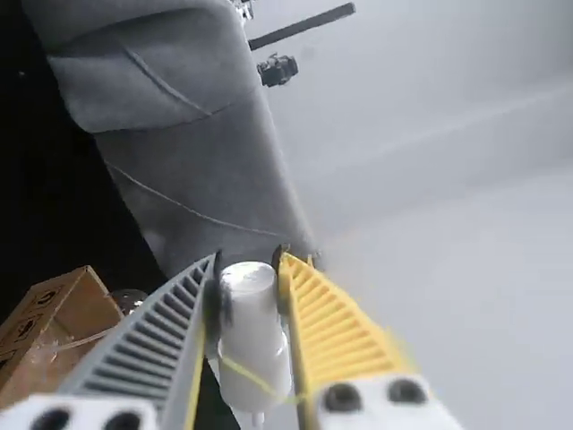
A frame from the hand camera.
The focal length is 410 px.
**Need depth of the spot at pixel (460, 283) from the camera. Give it in centimeters. Number only.**
103.5

**Need depth of the spot at pixel (513, 113) from the camera. Give it in centimeters. Number only.**
151.4

**Need depth of the spot at pixel (356, 57) from the camera. Give it in centimeters. Number only.**
162.1

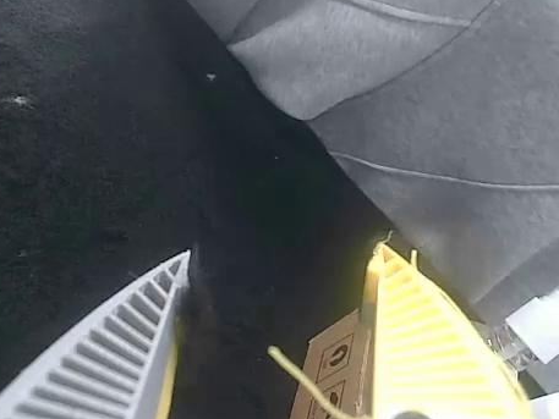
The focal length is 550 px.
**Need depth of the spot at pixel (27, 93) from the camera. Give it in centimeters. Number only.**
27.5

**Need depth of the spot at pixel (425, 142) from the camera. Give it in centimeters. Number only.**
43.1

**Need depth of the spot at pixel (23, 49) from the camera. Give it in centimeters. Number only.**
29.0

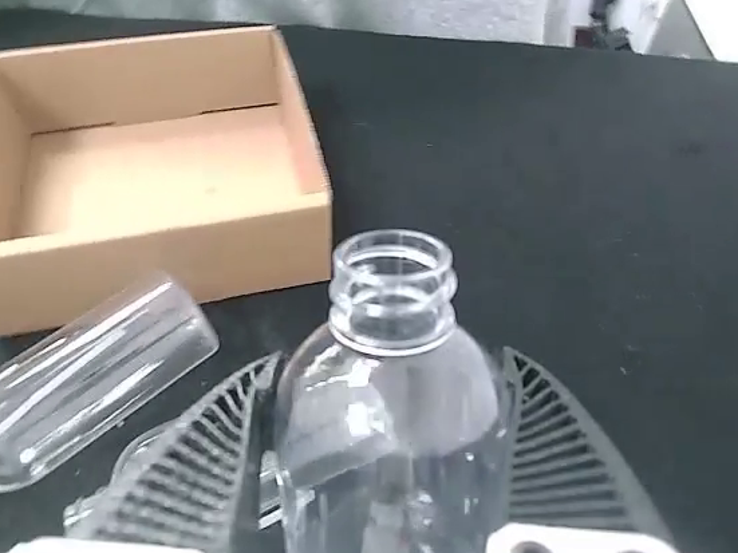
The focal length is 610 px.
**Need depth of the spot at pixel (134, 376) from the camera. Give it in centimeters. Number only.**
23.1

**Need depth of the spot at pixel (405, 164) from the camera. Give it in centimeters. Number only.**
33.0

**Need depth of the spot at pixel (126, 71) from the camera. Give it in centimeters. Number only.**
32.7

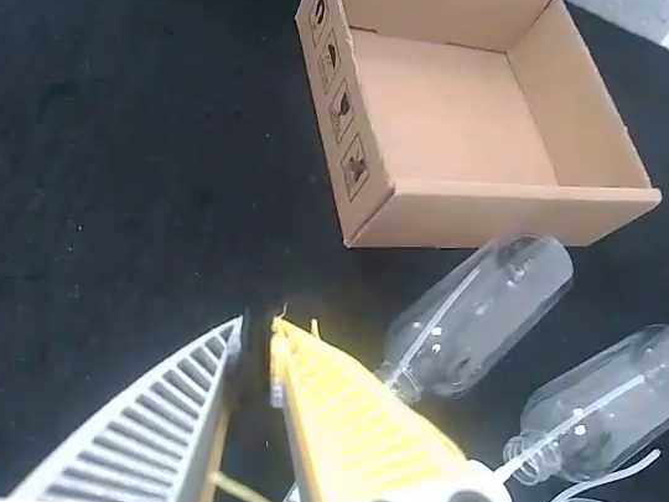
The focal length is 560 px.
**Need depth of the spot at pixel (250, 65) from the camera. Give it in centimeters. Number only.**
29.9

**Need depth of the spot at pixel (114, 312) from the camera. Give it in centimeters. Number only.**
21.4

**Need depth of the spot at pixel (523, 172) from the camera. Give it in centimeters. Number only.**
33.3

